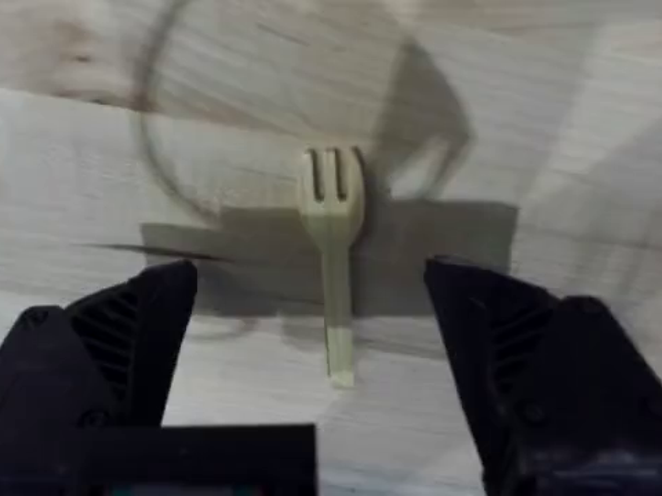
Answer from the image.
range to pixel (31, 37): 17 cm.
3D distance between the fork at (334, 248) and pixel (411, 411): 10 cm.
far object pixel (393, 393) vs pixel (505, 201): Pixel (393, 393).
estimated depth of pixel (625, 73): 17 cm.
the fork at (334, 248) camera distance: 20 cm.
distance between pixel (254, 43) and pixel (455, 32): 7 cm.
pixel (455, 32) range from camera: 17 cm.
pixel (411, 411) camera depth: 25 cm.
